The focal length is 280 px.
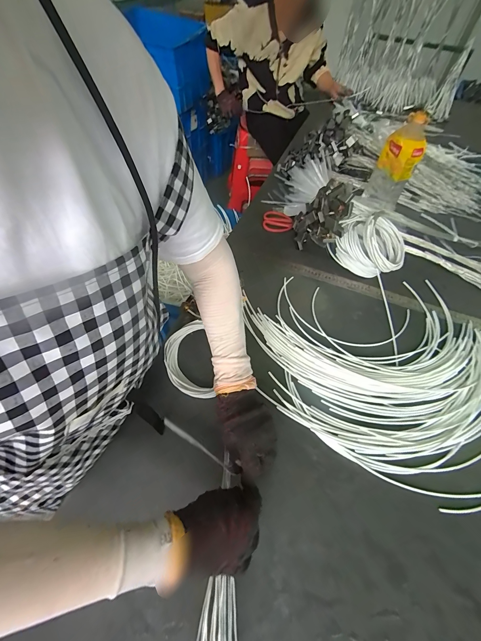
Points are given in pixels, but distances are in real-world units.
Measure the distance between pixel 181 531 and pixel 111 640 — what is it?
23.6 centimetres

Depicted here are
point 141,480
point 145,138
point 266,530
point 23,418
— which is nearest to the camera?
point 23,418

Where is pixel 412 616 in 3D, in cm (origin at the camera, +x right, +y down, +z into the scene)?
(25.0, 43.0, 40.4)

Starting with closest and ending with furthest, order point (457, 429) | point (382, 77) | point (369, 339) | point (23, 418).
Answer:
point (23, 418), point (457, 429), point (369, 339), point (382, 77)

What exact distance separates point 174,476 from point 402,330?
616mm

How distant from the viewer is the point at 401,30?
5.116 ft

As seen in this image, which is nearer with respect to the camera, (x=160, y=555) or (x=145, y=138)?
(x=145, y=138)

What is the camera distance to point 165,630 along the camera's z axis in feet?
1.227

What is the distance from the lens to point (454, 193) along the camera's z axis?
3.608 ft

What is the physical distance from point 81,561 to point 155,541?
0.222 ft

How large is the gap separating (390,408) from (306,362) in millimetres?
188

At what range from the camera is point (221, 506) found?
0.349 m

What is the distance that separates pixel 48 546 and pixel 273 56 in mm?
1843

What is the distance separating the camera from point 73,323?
19.7cm

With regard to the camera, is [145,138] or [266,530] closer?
[145,138]

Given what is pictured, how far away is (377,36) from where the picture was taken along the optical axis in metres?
1.548

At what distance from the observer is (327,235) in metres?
0.743

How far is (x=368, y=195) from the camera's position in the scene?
98.9 cm

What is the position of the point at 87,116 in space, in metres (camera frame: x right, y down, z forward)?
(-0.101, -0.135, 0.184)

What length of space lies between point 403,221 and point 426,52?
162.2 centimetres

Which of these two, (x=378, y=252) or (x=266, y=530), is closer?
(x=266, y=530)

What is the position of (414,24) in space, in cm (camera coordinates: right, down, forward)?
(92.6, -157.6, 148.1)

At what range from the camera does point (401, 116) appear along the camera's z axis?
1535 mm
